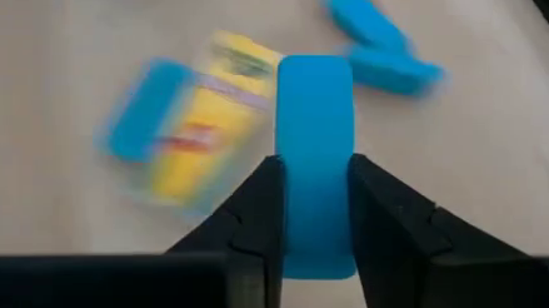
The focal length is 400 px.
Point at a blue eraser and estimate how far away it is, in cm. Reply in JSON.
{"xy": [315, 80], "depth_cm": 10.9}
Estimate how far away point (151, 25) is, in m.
0.23
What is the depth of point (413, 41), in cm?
24.6
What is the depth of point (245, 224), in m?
0.07
